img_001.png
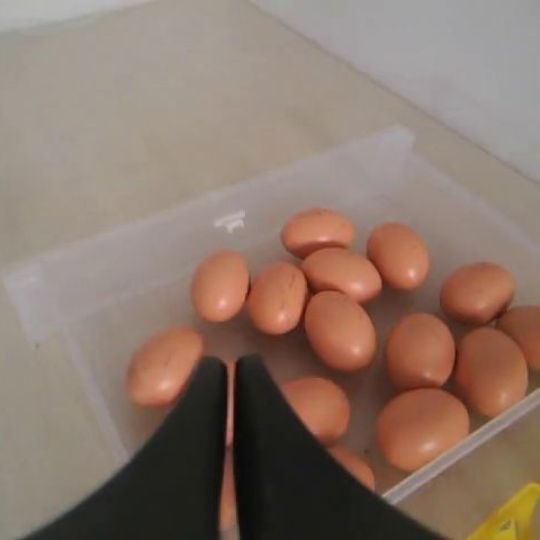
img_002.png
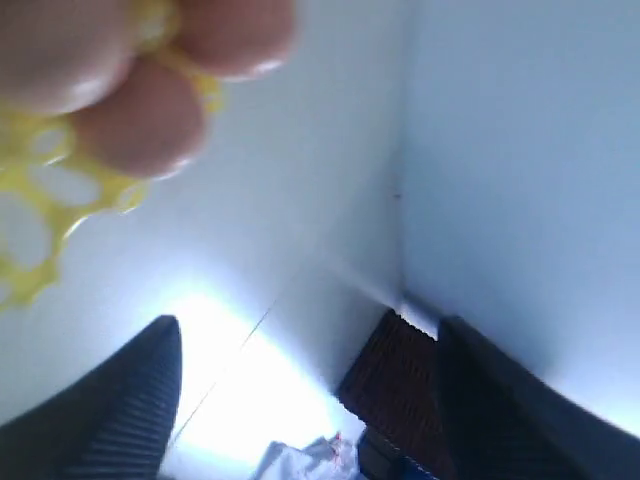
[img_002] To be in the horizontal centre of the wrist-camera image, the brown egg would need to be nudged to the right.
